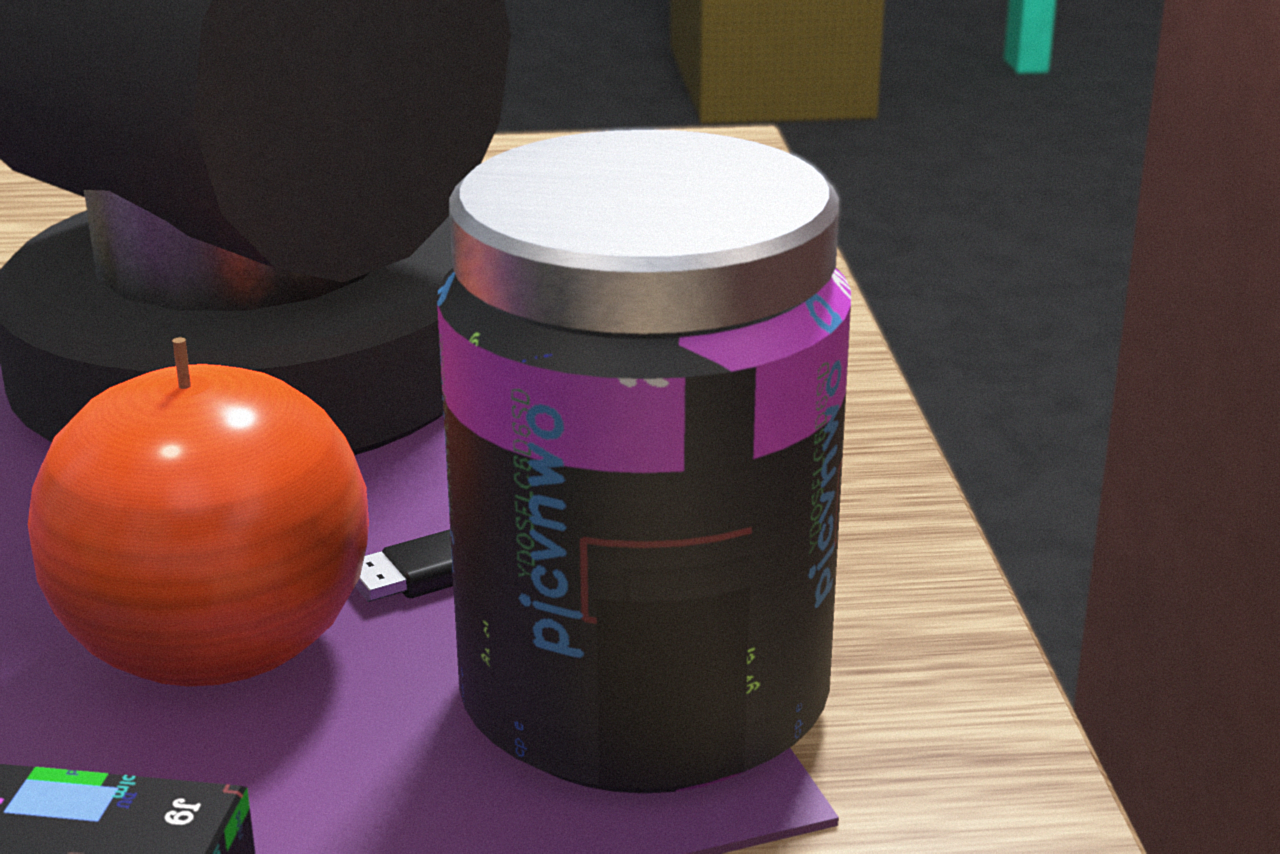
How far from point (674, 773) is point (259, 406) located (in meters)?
0.110

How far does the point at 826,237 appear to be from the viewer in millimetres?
321

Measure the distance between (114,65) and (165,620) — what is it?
0.146 m

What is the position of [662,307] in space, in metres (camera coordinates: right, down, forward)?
(0.004, -0.020, 0.305)

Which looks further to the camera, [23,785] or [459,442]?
[459,442]

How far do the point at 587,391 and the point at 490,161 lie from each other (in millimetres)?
59

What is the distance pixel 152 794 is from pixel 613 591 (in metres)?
0.086

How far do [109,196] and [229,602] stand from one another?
15.7 centimetres

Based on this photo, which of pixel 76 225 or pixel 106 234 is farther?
pixel 76 225

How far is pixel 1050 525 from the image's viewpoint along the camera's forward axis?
2.099 metres

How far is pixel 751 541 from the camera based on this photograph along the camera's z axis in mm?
328

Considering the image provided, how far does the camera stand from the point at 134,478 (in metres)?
0.352

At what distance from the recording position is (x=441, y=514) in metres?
0.451

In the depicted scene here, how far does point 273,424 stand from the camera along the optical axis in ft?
1.199

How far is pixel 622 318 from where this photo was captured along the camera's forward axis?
1.005 ft

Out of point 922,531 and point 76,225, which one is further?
point 76,225

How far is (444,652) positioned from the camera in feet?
1.305

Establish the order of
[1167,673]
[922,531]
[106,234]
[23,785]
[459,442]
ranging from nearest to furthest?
[23,785] → [459,442] → [922,531] → [106,234] → [1167,673]

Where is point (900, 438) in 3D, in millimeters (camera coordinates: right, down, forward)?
(69, 3, 491)

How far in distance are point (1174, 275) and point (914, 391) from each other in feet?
5.511

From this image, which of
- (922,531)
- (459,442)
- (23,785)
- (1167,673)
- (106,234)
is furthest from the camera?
(1167,673)

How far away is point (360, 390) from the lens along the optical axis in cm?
46.7

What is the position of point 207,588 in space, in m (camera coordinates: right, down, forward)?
(-0.083, 0.031, 0.353)
